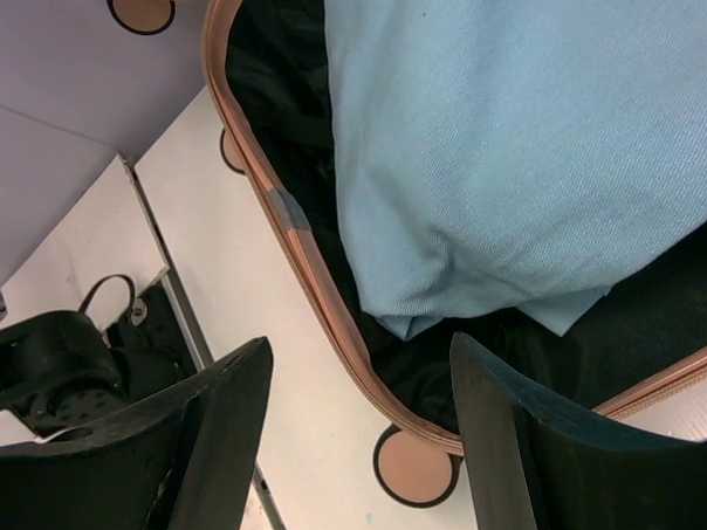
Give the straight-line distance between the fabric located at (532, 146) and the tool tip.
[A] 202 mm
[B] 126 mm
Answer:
[B]
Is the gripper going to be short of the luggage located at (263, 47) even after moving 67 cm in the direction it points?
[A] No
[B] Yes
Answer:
[A]
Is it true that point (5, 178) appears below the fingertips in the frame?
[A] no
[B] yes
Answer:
[A]
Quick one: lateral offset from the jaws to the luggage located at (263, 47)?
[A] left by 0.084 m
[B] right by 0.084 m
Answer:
[A]
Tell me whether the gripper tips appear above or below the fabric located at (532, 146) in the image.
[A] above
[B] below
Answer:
[B]
